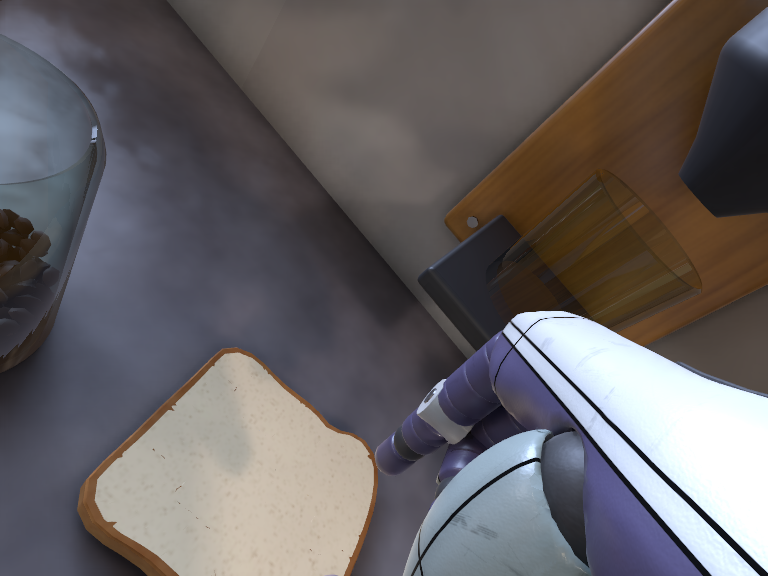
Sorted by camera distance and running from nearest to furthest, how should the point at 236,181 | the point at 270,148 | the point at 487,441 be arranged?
the point at 487,441 → the point at 236,181 → the point at 270,148

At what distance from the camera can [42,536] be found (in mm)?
163

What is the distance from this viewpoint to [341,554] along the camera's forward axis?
21.1cm

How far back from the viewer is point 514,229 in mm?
300

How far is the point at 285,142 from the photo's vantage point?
0.395 metres

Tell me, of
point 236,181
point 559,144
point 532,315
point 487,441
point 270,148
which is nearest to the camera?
point 532,315

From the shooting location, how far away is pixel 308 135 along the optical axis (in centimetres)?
38.1

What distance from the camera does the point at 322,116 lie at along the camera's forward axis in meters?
0.368

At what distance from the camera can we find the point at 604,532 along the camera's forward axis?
0.061 m

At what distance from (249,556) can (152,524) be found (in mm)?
41

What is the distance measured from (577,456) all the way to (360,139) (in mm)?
322

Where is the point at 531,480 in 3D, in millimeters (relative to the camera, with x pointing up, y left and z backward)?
(-31, -24, -75)

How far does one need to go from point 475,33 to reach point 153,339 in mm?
263

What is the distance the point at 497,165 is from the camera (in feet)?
1.029

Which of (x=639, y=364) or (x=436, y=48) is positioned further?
(x=436, y=48)

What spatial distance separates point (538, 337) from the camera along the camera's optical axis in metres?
0.107

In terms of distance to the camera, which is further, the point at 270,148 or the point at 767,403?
the point at 270,148

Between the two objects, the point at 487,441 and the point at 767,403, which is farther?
the point at 487,441

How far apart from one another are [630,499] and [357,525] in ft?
0.633

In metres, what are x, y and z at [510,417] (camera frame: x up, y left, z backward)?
(-0.041, -0.040, -0.146)

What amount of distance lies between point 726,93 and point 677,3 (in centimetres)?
9.9

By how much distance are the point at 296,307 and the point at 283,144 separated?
0.167 metres

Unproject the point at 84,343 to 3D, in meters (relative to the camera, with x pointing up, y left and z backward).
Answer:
(-0.025, 0.136, -0.207)
